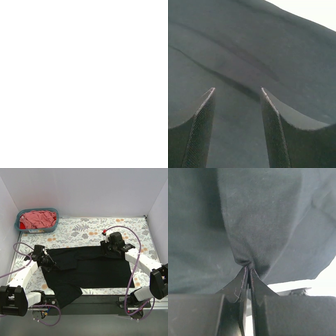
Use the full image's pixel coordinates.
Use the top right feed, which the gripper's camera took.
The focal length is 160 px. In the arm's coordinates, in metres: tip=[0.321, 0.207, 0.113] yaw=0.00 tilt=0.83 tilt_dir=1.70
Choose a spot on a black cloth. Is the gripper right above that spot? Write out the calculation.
Black cloth: pixel (230, 52)
Where the gripper would land: (248, 80)
Offset right in the picture: about -0.027 m
Offset up in the picture: about 0.042 m
Picture right, in the arm's axes = (cos(yaw), sin(yaw)) = (cos(0.00), sin(0.00)) = (1.000, 0.000)
Picture up, in the arm's axes = (-sin(yaw), cos(yaw)) = (0.000, 1.000)
Move = offset right * picture right + offset up * picture up = -0.027 * (1.000, 0.000) + 0.042 * (0.000, 1.000) = (-0.027, 0.042) m
Goal = tip + move = (0.321, 0.207) + (-0.027, 0.042) = (0.294, 0.249) m
Length of the move = sqrt((-0.027)^2 + 0.042^2) = 0.050 m
Lined up (within 0.02 m)? 0.050 >= 0.02, so no
